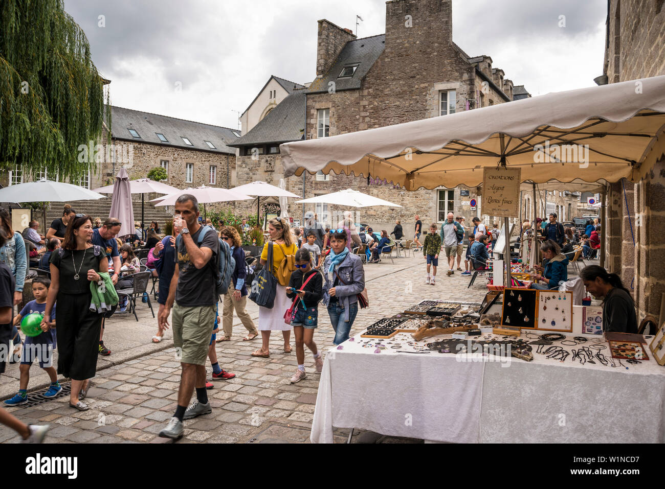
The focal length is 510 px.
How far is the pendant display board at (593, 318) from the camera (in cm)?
421.1
